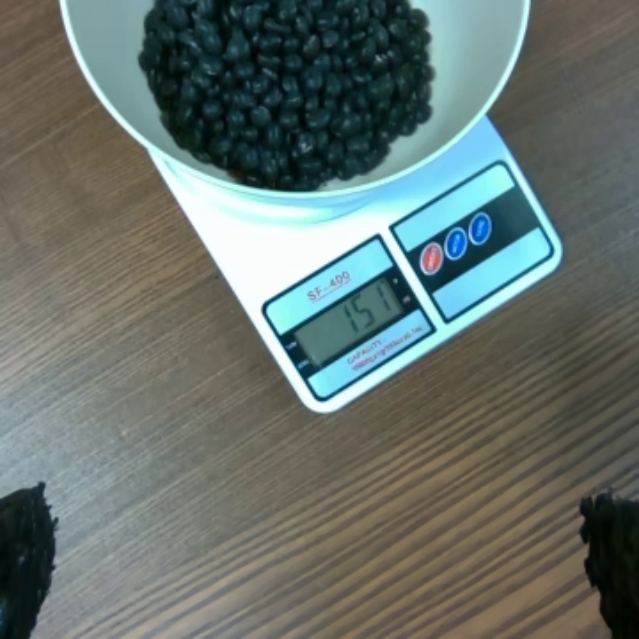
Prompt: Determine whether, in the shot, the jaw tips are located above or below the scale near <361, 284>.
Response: Below

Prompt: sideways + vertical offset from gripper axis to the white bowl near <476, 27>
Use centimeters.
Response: 6.0 centimeters right and 7.7 centimeters up

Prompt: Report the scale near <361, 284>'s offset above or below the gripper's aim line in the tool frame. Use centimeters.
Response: 3.5 centimeters down

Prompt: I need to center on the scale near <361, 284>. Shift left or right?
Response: Right

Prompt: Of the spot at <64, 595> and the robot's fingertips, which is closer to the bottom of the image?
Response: The spot at <64, 595>

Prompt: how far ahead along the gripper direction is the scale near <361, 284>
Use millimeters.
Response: About 187 millimeters

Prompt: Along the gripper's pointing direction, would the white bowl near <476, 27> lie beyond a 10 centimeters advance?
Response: Yes

